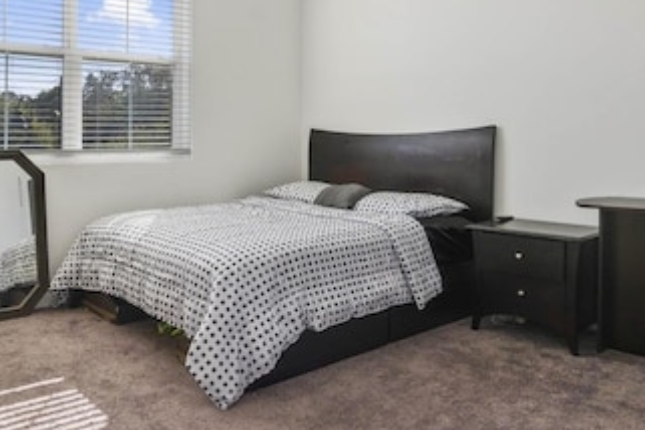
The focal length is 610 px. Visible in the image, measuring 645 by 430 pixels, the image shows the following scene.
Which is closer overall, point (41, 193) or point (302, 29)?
point (41, 193)

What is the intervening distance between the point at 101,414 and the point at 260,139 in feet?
9.14

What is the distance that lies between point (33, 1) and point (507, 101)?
2947mm

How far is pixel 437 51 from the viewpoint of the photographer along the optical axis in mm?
4133

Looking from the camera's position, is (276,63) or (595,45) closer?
(595,45)

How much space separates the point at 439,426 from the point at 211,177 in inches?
99.1

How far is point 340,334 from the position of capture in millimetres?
2961

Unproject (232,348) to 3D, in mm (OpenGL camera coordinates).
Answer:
(-368, -515, -2424)

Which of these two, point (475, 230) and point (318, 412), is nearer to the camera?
point (318, 412)

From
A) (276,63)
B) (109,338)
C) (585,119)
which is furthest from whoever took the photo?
(276,63)

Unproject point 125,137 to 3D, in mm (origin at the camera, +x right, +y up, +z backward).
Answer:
(-1339, 520, -3921)

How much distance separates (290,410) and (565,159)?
2.19 meters

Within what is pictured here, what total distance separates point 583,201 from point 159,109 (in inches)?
102

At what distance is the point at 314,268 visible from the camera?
2.85 m

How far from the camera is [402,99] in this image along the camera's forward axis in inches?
171

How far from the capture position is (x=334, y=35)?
4.70 meters

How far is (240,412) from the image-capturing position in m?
2.39

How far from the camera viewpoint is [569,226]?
365 centimetres

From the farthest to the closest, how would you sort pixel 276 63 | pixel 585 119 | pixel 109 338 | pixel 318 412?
pixel 276 63, pixel 585 119, pixel 109 338, pixel 318 412

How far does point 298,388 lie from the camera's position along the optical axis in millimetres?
2658

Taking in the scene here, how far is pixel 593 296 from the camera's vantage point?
11.2 ft

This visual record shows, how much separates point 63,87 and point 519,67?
278cm

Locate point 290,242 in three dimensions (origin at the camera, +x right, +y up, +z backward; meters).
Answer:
(-0.17, -0.12, -2.86)
